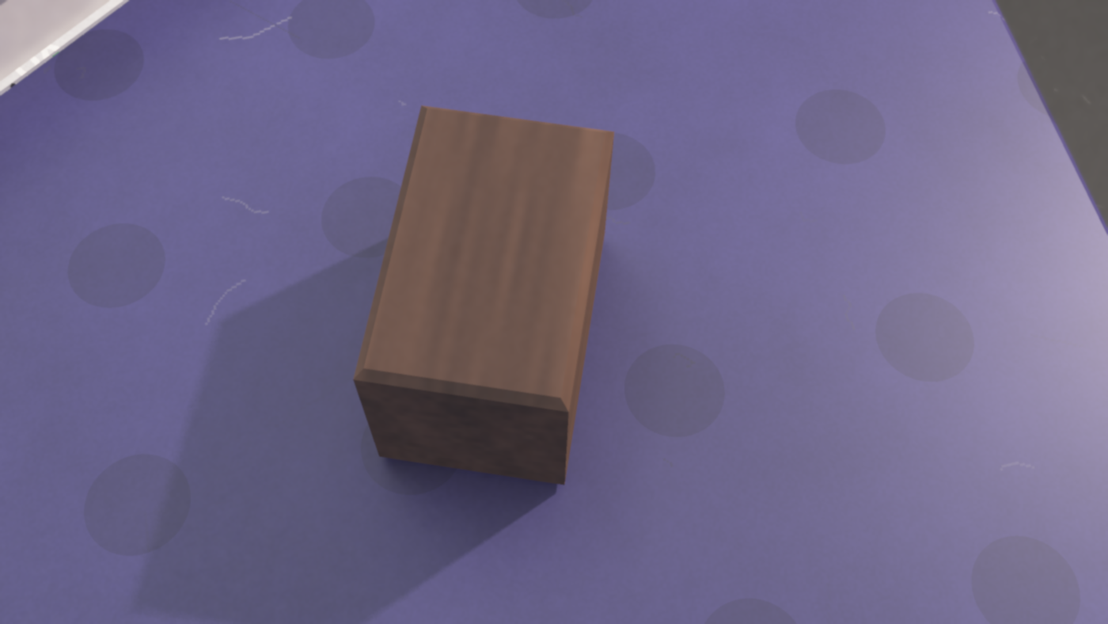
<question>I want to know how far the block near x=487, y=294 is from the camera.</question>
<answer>19 cm</answer>
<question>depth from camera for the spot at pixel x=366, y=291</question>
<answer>24 cm</answer>
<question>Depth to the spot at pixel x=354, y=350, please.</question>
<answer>23 cm</answer>
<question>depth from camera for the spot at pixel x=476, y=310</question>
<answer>19 cm</answer>
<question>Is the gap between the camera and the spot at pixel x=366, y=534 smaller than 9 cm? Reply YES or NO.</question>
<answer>NO</answer>
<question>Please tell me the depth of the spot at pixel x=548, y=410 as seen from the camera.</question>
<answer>19 cm</answer>
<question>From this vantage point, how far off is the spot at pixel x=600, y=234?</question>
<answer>21 cm</answer>
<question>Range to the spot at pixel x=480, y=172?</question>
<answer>20 cm</answer>
